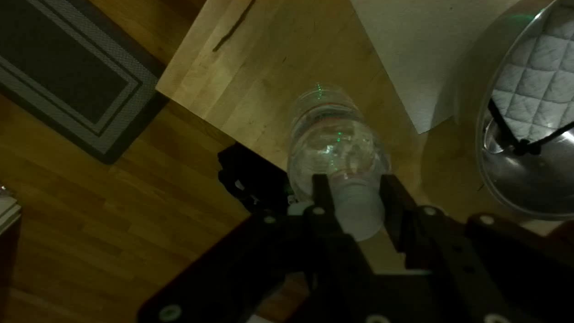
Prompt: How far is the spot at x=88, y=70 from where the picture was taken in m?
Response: Approx. 1.24 meters.

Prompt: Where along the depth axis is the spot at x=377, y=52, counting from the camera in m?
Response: Approx. 0.40 meters.

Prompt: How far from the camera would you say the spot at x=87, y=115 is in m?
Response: Approx. 1.32 meters.

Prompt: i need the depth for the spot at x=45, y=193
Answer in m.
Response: Approx. 1.47 meters.

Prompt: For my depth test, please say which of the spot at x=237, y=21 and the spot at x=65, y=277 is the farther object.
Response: The spot at x=65, y=277.

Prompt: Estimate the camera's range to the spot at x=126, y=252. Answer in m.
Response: Approx. 1.63 meters.

